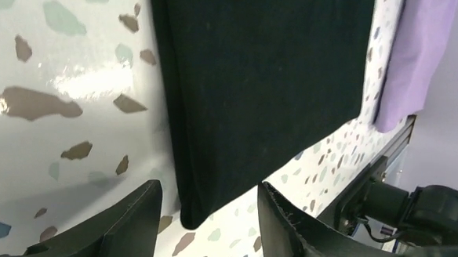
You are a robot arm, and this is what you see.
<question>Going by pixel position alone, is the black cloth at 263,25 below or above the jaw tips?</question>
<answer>above</answer>
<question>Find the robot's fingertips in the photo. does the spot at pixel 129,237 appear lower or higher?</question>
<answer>lower</answer>
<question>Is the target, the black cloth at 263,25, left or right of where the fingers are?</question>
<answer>right</answer>
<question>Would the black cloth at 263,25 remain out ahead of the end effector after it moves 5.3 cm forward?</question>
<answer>yes</answer>
